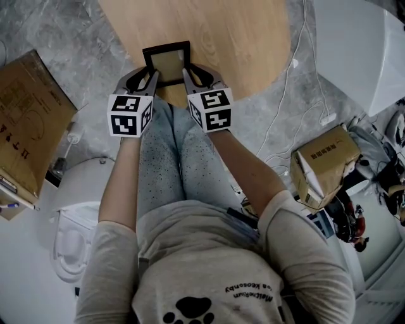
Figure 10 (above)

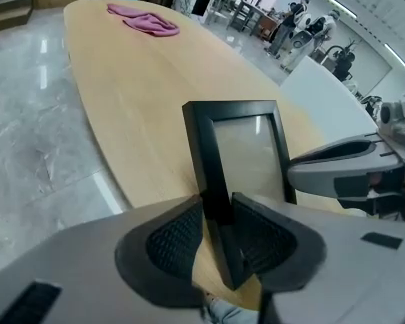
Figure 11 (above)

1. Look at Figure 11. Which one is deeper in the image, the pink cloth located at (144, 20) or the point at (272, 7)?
The point at (272, 7) is further.
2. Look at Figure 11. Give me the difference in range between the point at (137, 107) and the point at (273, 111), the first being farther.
It's 3.4 centimeters farther away.
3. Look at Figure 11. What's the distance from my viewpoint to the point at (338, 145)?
I'd say 12.8 centimeters.
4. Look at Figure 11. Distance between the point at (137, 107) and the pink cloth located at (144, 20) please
30.6 centimeters
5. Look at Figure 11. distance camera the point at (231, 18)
Estimated at 247.6 centimeters.
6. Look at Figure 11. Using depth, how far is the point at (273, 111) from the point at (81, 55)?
29.3 centimeters or so.
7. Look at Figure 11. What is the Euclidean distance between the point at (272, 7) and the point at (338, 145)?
Best guess: 522.0 centimeters.
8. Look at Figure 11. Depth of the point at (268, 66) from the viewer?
It's about 203.1 centimeters away.
